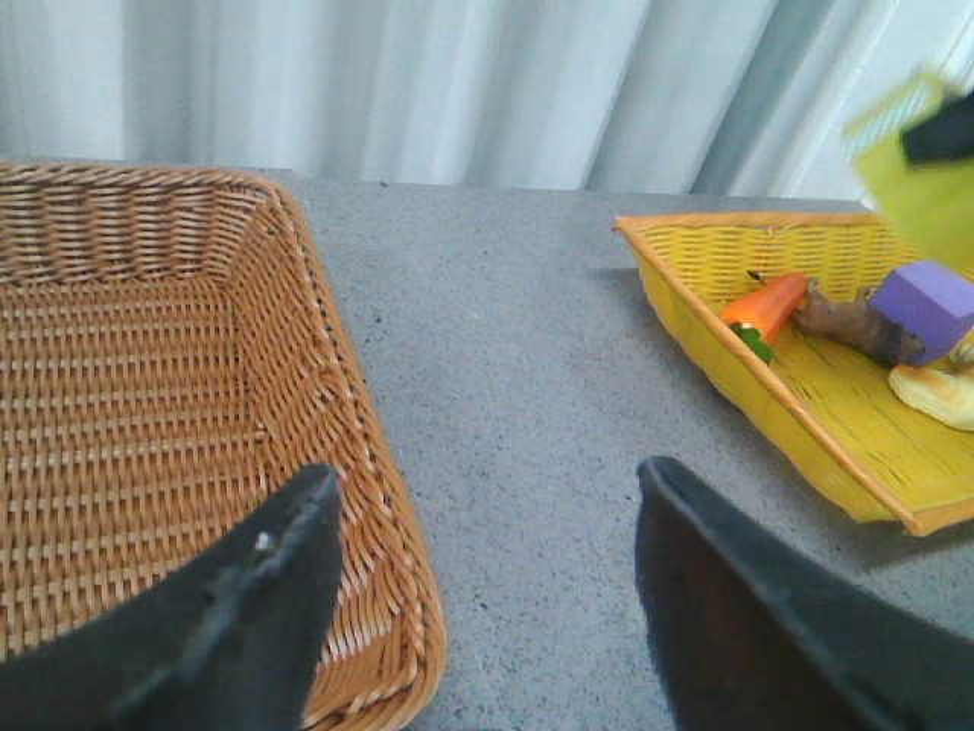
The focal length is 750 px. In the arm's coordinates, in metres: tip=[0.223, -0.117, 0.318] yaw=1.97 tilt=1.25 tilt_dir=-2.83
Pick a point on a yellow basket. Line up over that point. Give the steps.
Yellow basket: pixel (792, 413)
Where the gripper would land: below the image
Error right in the image: about 0.219 m
Error up in the image: about 0.227 m
Image right, in the arm's axes = (cos(yaw), sin(yaw)) = (cos(1.97), sin(1.97)) = (-0.389, 0.921)
Image up, in the arm's axes = (-sin(yaw), cos(yaw)) = (-0.921, -0.389)
Move = error right * image right + error up * image up = 0.219 * (-0.389, 0.921) + 0.227 * (-0.921, -0.389) = (-0.294, 0.113) m
New position = tip + move = (0.223, -0.117) + (-0.294, 0.113) = (-0.071, -0.004) m
Distance to move = sqrt((-0.294)^2 + 0.113^2) = 0.315 m
Lined up to begin with (within 0.02 m)? 0.315 >= 0.02, so no
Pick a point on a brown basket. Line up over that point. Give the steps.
Brown basket: pixel (154, 383)
Where the gripper would land: below the image
Error right in the image: about -0.113 m
Error up in the image: about 0.207 m
Image right, in the arm's axes = (cos(yaw), sin(yaw)) = (cos(1.97), sin(1.97)) = (-0.389, 0.921)
Image up, in the arm's axes = (-sin(yaw), cos(yaw)) = (-0.921, -0.389)
Move = error right * image right + error up * image up = -0.113 * (-0.389, 0.921) + 0.207 * (-0.921, -0.389) = (-0.147, -0.185) m
New position = tip + move = (0.223, -0.117) + (-0.147, -0.185) = (0.076, -0.302) m
Distance to move = sqrt((-0.147)^2 + (-0.185)^2) = 0.236 m
Lined up to begin with (within 0.02 m)? 0.236 >= 0.02, so no
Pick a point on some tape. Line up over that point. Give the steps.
Tape: pixel (921, 183)
Where the gripper would land: below the image
Error right in the image: about 0.173 m
Error up in the image: about 0.196 m
Image right, in the arm's axes = (cos(yaw), sin(yaw)) = (cos(1.97), sin(1.97)) = (-0.389, 0.921)
Image up, in the arm's axes = (-sin(yaw), cos(yaw)) = (-0.921, -0.389)
Move = error right * image right + error up * image up = 0.173 * (-0.389, 0.921) + 0.196 * (-0.921, -0.389) = (-0.248, 0.083) m
New position = tip + move = (0.223, -0.117) + (-0.248, 0.083) = (-0.025, -0.034) m
Distance to move = sqrt((-0.248)^2 + 0.083^2) = 0.262 m
Lined up to begin with (within 0.02 m)? 0.262 >= 0.02, so no
